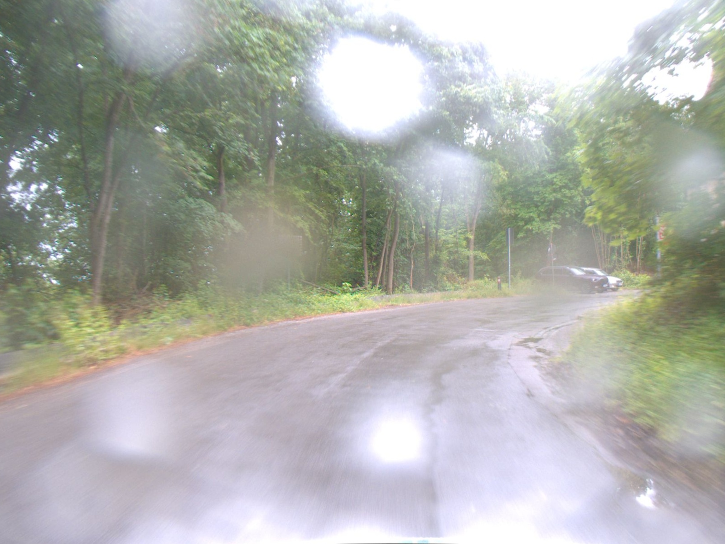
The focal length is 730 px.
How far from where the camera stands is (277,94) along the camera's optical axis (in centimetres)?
1983

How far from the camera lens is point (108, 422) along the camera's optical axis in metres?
7.04

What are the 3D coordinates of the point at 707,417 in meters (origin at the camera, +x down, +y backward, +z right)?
(1.24, -6.39, 3.07)

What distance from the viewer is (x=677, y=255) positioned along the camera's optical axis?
10442 mm

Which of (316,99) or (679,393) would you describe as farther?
(316,99)

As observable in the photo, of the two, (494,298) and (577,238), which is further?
(577,238)

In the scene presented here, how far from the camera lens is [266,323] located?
18.9 m

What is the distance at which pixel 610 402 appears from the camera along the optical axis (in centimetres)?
832

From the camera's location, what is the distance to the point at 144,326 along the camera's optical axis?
45.9 feet

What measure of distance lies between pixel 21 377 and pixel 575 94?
8.26 metres

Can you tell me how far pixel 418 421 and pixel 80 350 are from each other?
5.41 metres

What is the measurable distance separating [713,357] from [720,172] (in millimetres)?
3262

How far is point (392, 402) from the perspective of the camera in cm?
847

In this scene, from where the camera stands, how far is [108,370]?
1036 cm

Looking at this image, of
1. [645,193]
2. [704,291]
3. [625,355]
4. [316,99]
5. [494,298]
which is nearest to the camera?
[625,355]

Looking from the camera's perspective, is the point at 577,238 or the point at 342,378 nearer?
the point at 342,378

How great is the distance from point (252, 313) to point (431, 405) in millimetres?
11371

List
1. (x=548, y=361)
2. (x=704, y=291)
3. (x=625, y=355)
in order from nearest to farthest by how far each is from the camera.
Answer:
(x=625, y=355), (x=704, y=291), (x=548, y=361)

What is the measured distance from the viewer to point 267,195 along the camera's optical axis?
32.9 metres

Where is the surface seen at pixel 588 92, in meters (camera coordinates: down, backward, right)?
(-2.40, -10.15, 3.18)

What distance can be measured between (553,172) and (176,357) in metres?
54.1

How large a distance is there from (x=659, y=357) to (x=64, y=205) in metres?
47.4

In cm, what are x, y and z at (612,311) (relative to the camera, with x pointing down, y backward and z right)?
(65, -1234, 427)
